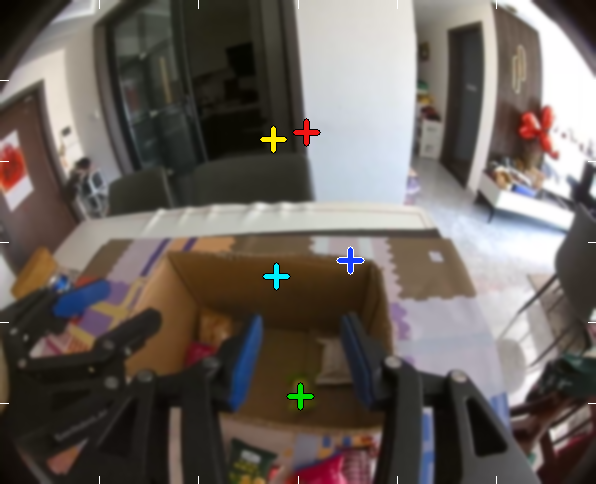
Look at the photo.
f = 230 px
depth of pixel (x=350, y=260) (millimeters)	205
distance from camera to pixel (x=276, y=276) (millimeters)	230
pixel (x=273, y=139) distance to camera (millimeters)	1399
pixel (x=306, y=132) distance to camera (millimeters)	1110
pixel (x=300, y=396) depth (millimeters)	235
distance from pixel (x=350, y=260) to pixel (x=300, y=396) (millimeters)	170
